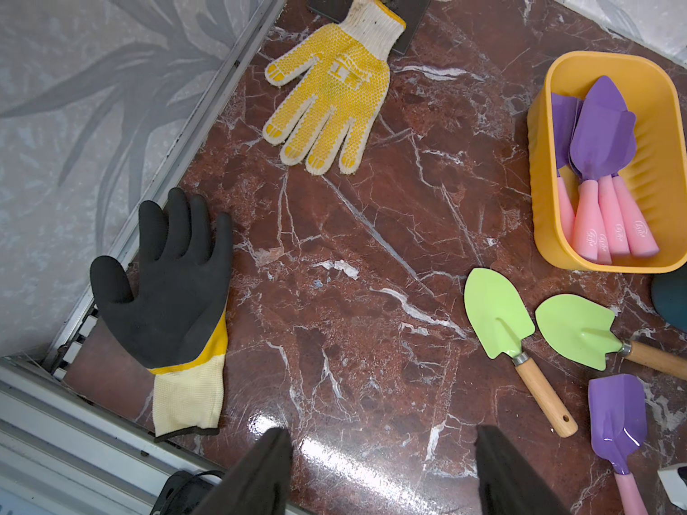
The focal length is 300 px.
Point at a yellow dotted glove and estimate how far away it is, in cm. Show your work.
Pixel: (330, 108)
Edges: (275, 60), (382, 101)
Apparent size = √((382 - 275)² + (101 - 60)²) = 115 px
Actual size ≈ 14.5 cm
Distance = focal length × actual size / apparent size = 300 × 14.5 / 115 = 37.8 cm
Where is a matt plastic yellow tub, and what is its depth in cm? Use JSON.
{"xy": [656, 178], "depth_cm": 37.4}
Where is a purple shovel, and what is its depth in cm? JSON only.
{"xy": [617, 397], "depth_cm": 34.1}
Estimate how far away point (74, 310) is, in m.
0.371
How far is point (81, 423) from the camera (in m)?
0.317
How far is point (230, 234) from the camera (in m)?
0.333
